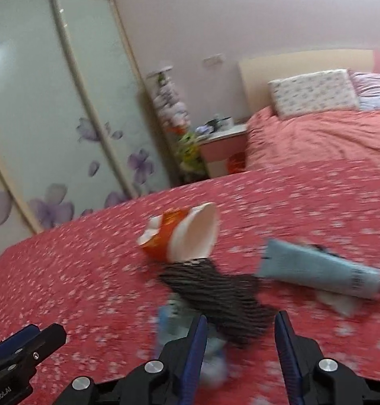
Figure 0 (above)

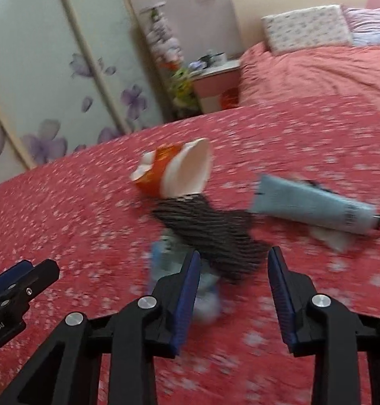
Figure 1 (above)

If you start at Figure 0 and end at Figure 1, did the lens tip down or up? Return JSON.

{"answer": "down"}

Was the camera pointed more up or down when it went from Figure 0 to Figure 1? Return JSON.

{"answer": "down"}

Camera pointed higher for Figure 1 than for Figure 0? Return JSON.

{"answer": "no"}

